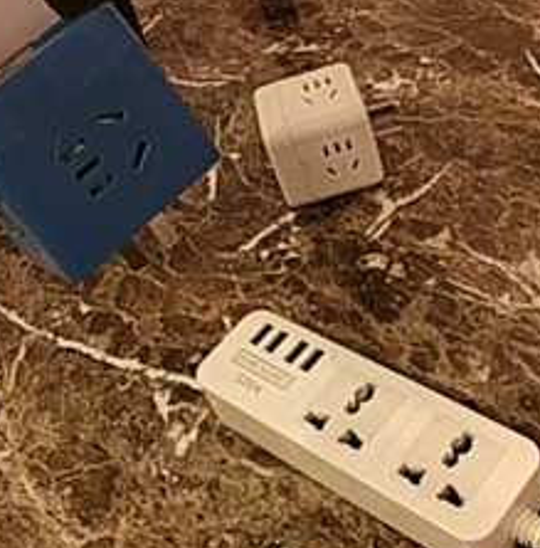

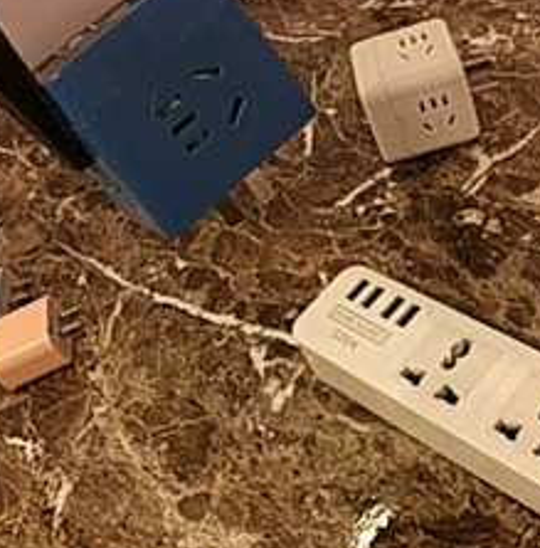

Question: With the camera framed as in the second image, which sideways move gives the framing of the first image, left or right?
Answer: right

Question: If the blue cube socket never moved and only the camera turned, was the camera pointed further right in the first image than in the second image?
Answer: yes

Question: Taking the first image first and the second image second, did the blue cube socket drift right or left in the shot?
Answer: right

